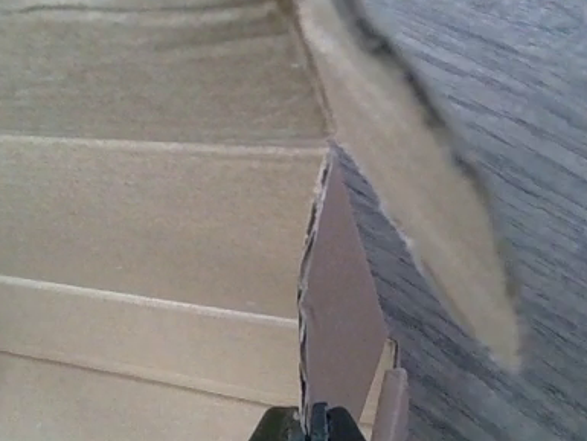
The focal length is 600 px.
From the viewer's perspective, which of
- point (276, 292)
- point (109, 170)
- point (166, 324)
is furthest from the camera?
point (166, 324)

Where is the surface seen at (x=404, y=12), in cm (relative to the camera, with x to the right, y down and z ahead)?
(4.9, -9.1, 26.0)

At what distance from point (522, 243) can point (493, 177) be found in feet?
0.09

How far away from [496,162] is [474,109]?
0.03m

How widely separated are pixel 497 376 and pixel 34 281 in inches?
5.84

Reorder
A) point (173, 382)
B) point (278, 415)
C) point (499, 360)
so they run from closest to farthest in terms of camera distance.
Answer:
1. point (278, 415)
2. point (499, 360)
3. point (173, 382)

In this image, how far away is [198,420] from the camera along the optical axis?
213 millimetres

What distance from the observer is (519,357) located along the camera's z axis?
195 millimetres

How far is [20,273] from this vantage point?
0.17 m

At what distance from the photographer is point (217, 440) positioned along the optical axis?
209 mm

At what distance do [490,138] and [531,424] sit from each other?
105 millimetres

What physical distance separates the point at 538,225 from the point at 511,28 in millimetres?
88

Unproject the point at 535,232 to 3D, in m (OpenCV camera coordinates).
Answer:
(0.086, 0.004, 0.210)

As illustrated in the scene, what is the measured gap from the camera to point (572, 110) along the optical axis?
0.22 meters

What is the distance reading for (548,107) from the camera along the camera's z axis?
227mm

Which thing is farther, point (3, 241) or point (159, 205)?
point (3, 241)

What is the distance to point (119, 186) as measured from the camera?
0.384ft

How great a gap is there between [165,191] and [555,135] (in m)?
0.17

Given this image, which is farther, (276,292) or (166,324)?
(166,324)

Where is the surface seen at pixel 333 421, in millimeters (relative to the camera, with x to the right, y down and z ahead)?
(6, 29, 85)

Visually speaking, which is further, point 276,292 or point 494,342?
point 494,342

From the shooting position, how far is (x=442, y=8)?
257 millimetres

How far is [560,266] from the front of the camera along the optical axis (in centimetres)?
20.3
